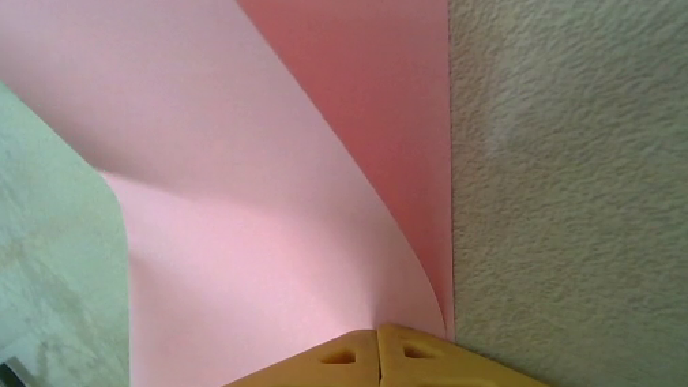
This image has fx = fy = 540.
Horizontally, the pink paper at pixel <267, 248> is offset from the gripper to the left.
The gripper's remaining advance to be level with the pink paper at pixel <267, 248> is 1.5 cm.
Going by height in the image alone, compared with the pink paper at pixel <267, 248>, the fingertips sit lower.
